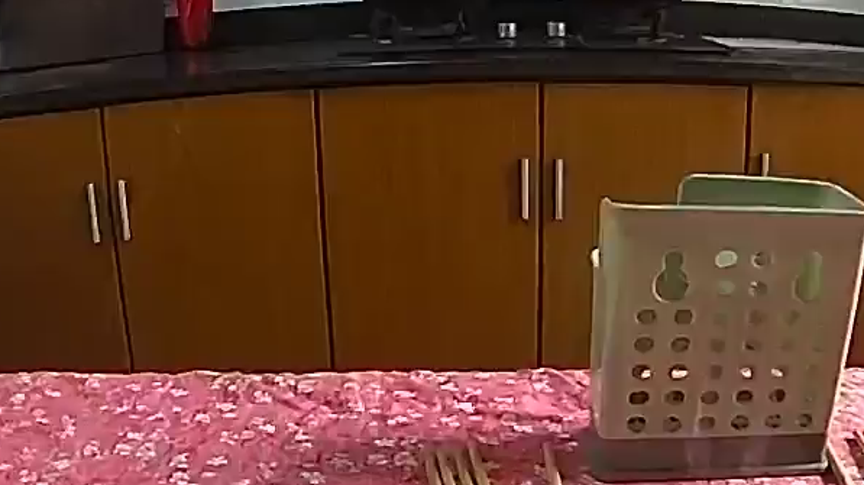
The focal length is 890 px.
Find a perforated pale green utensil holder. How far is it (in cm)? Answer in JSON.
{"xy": [722, 298], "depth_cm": 41.4}
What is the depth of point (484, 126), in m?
1.512
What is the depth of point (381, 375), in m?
0.579
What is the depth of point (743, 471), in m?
0.454
